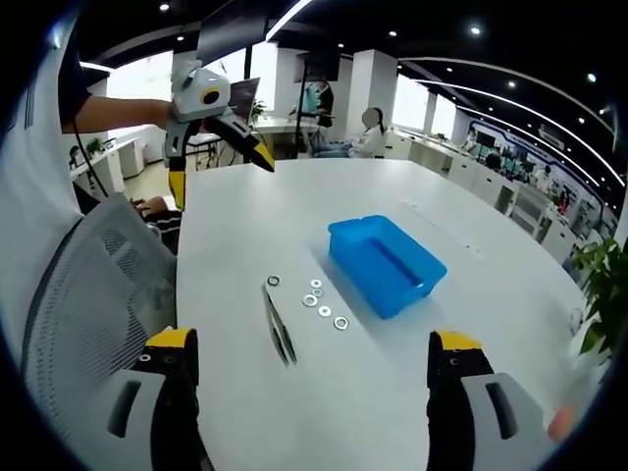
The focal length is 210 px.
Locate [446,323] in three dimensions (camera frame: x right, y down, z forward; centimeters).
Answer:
(19.4, 12.4, 24.6)

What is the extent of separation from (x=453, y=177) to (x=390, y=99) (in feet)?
8.367

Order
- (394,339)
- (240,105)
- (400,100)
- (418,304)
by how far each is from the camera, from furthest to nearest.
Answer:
(400,100) > (240,105) > (418,304) > (394,339)

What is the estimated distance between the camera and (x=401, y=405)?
156mm

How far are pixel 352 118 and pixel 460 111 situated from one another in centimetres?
404.4

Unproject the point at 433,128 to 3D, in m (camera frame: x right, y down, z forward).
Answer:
(3.455, -3.307, 4.761)

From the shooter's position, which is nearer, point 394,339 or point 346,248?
point 394,339

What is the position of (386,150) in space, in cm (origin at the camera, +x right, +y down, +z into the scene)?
(130.0, -166.1, 345.1)

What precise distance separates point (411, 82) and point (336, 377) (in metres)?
6.161

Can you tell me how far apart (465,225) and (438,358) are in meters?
0.604

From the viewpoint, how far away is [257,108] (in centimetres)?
255.6

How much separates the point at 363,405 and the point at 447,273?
290 millimetres

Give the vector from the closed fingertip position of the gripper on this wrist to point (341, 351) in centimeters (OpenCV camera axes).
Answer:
(2.6, 6.7, 8.8)

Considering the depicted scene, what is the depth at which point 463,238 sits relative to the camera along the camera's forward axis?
1.466 ft

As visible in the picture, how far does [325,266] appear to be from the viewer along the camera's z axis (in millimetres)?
329

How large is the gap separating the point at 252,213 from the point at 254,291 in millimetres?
218

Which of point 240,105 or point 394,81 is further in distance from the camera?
point 394,81

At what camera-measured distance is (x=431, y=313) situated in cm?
26.2

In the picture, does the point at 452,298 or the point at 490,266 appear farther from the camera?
the point at 490,266

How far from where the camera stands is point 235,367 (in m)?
0.181

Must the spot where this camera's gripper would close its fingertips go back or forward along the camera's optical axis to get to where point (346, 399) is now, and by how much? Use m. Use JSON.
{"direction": "forward", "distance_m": 0.040}

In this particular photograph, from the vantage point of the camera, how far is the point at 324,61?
1358 millimetres

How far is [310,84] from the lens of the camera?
5.130ft

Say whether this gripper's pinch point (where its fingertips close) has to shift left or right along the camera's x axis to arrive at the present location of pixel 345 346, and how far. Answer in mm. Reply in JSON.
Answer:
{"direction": "right", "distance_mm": 31}

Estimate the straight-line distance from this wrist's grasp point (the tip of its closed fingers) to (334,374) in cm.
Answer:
10.6

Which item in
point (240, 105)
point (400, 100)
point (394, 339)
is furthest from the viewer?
point (400, 100)

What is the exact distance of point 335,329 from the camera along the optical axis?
238 millimetres
